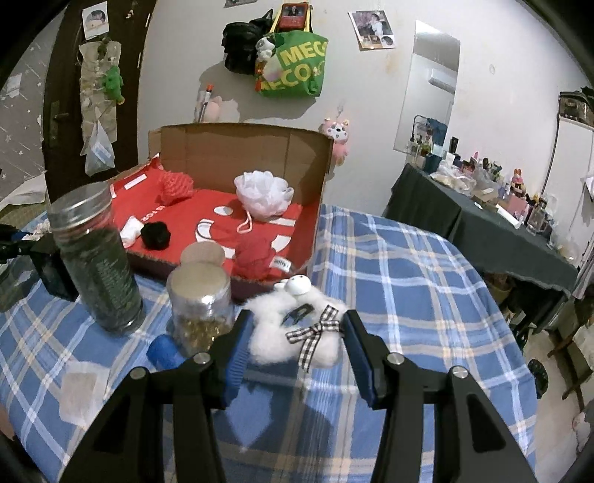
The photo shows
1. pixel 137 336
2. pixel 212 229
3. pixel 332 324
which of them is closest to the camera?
pixel 332 324

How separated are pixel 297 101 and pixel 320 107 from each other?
124 millimetres

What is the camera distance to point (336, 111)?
102.1 centimetres

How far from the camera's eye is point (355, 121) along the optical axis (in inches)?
40.69

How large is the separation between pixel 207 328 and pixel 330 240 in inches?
9.26

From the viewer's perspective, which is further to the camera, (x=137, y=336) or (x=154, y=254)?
(x=154, y=254)

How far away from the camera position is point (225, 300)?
127 millimetres

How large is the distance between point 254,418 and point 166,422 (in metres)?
0.065

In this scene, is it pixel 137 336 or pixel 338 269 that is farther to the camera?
pixel 338 269

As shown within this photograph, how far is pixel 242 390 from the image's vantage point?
0.144 metres

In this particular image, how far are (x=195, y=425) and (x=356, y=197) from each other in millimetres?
1361

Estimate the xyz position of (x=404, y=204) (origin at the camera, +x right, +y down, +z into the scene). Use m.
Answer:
(0.549, -0.274, 1.053)

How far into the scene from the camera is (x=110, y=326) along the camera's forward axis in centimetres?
14.3

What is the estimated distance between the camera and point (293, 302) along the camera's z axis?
0.409ft

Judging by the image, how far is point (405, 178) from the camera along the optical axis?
1.080 meters

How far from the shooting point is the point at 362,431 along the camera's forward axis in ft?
0.403

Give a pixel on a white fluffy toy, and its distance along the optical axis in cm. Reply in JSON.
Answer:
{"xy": [293, 327], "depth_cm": 11.6}

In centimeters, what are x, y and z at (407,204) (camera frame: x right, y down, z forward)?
(54.9, -26.7, 101.5)

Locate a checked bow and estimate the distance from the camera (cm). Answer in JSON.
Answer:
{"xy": [316, 331], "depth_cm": 10.5}
